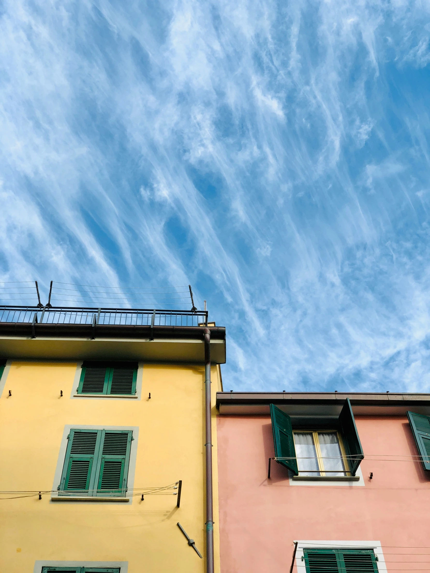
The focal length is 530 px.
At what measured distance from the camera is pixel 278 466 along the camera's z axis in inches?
460

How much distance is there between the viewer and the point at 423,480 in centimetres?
1152

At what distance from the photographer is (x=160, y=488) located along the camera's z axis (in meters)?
11.1

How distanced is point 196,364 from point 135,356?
159 centimetres

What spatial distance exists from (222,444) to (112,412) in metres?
2.68

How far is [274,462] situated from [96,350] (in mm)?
5269

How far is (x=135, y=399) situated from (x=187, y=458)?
6.68 ft

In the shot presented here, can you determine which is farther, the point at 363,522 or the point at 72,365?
the point at 72,365

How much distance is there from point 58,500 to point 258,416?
4807 mm

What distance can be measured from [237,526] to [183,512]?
1.12 meters

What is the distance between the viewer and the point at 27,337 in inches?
533

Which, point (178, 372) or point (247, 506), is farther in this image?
point (178, 372)

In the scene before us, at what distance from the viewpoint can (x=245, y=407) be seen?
1271 centimetres

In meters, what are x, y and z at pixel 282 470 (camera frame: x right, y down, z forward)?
(1.48, 4.01, 11.62)

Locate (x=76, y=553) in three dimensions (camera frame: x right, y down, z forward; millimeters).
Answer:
(-2635, 5080, 10102)

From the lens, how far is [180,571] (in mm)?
9930

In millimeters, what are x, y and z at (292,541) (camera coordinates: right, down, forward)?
(1533, 5026, 10492)

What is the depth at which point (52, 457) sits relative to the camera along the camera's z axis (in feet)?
37.9

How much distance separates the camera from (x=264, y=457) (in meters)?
11.9

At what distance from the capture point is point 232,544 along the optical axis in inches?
413
